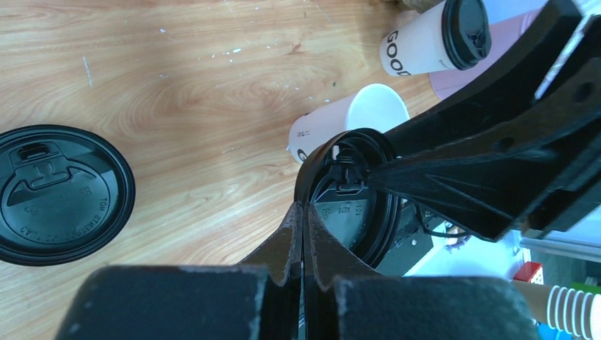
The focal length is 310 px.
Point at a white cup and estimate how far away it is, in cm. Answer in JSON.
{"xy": [374, 109], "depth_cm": 27.7}
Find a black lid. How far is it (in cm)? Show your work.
Position in the image: (67, 194)
Edges: (67, 127), (67, 261)
Span in the image = 261 - 127 = 134 px
Actual span: about 9.1 cm
Depth = focal length * actual span / span in the image = 310 * 9.1 / 134 = 21.1 cm
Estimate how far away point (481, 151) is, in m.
0.139
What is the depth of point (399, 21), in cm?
46.6
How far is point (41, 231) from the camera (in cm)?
20.3
